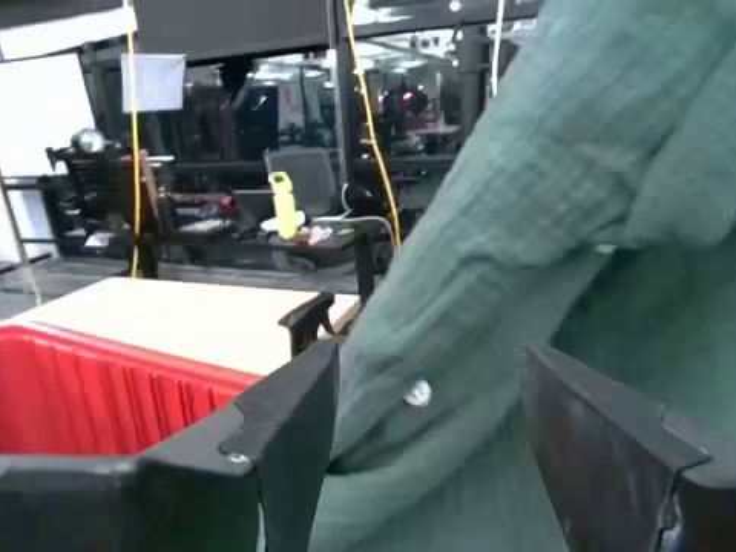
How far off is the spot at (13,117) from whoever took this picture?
About 385.4cm
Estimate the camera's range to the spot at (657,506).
About 6.0cm
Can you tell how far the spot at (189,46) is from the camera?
About 337.4cm
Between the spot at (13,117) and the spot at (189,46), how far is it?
About 165.6cm
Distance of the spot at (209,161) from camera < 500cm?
Yes
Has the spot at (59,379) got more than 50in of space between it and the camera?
No
